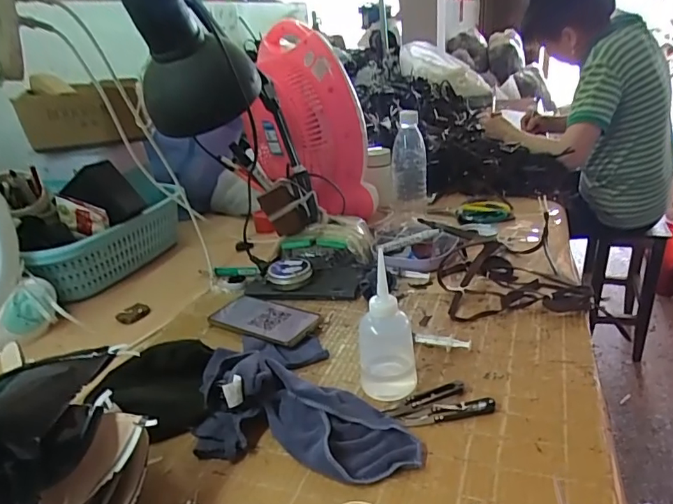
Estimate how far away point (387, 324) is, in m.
0.525
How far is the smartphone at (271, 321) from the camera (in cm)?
71.4
